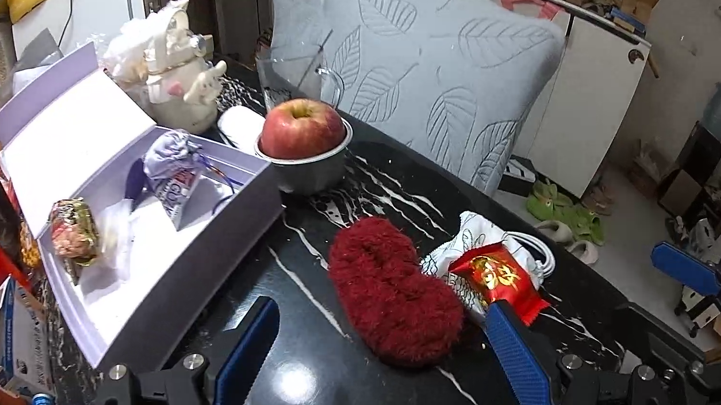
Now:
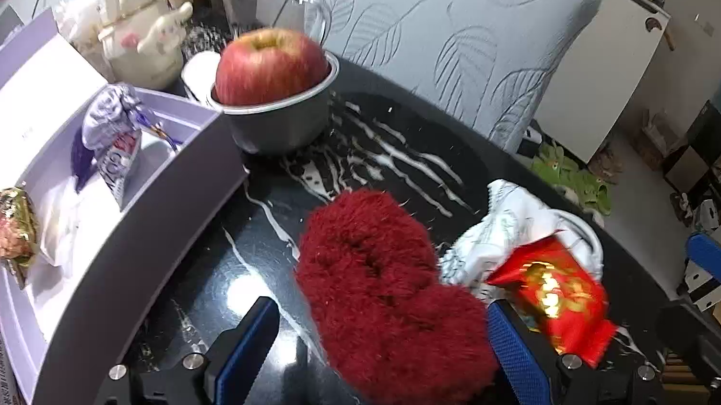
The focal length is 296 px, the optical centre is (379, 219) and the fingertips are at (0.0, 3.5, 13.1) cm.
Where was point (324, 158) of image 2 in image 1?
[341, 198]
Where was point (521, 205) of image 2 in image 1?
[477, 226]
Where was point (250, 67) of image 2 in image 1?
[292, 131]
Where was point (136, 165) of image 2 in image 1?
[193, 196]
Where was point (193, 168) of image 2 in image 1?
[250, 201]
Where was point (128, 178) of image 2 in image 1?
[186, 205]
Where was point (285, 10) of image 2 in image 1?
[307, 77]
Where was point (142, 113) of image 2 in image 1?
[202, 156]
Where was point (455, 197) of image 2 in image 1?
[437, 226]
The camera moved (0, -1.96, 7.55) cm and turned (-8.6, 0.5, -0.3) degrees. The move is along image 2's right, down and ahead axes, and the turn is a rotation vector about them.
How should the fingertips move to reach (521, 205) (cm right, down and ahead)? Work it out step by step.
Same point in image 1: (477, 226)
Lens distortion: too large to triangulate
Depth by eye ≈ 13.8 cm
Right of the camera ≈ 7.2 cm
Down from the camera ≈ -0.7 cm
Offset = (right, down, depth) − fingertips = (7.2, -0.7, 13.8) − (0.0, 3.5, 13.1) = (7.2, -4.2, 0.7) cm
Between the fingers? no
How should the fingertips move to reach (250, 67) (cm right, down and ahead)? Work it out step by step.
Same point in image 1: (292, 131)
Lens distortion: too large to triangulate
Depth by eye ≈ 14.5 cm
Right of the camera ≈ -7.6 cm
Down from the camera ≈ -9.0 cm
Offset = (right, down, depth) − fingertips = (-7.6, -9.0, 14.5) − (0.0, 3.5, 13.1) = (-7.6, -12.5, 1.4) cm
Between the fingers? no
